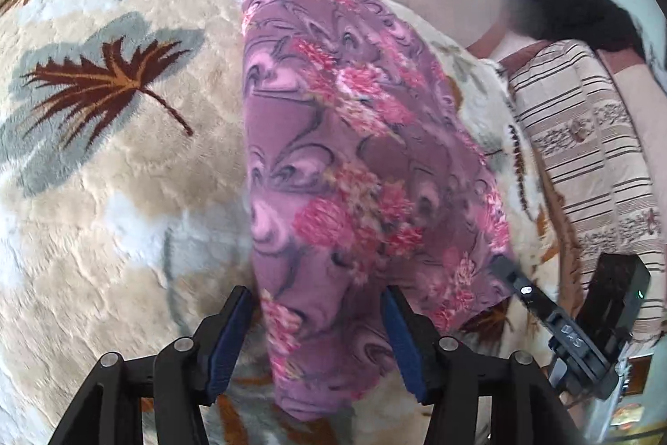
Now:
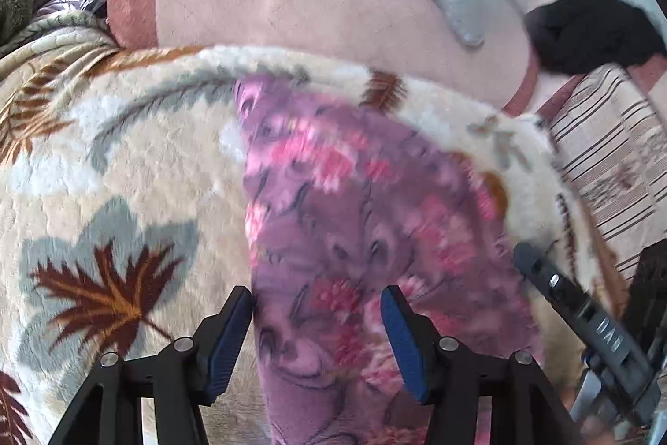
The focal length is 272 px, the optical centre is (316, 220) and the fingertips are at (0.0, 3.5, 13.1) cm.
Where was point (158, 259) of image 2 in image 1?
[166, 49]
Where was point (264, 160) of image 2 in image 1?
out of view
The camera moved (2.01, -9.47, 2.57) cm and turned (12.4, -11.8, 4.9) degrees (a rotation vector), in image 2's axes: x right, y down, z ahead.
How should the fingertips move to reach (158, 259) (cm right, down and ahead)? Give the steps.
Same point in image 1: (166, 49)
Lens distortion: too large to triangulate
Estimated depth ≈ 14.2 cm
Right of the camera ≈ -9.4 cm
Down from the camera ≈ 2.4 cm
Offset = (right, down, depth) - fingertips = (-9.4, 2.4, 14.2) - (0.0, 3.5, 13.1) = (-9.4, -1.1, 1.1) cm
Would closing now pinch that exact spot? no
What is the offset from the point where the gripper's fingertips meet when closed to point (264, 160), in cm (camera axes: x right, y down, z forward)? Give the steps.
Same point in image 1: out of view, so can't triangulate
Estimated depth ≈ 15.3 cm
Right of the camera = (x - centre x) · depth / focal length = (264 - 316) · 15.3 / 272 = -2.9 cm
Down from the camera = (y - centre y) · depth / focal length = (160 - 220) · 15.3 / 272 = -3.4 cm
Offset = (right, down, depth) - fingertips = (-2.9, -3.4, 15.3) - (0.0, 3.5, 13.1) = (-2.9, -6.9, 2.2) cm
Would closing now pinch that exact spot? no
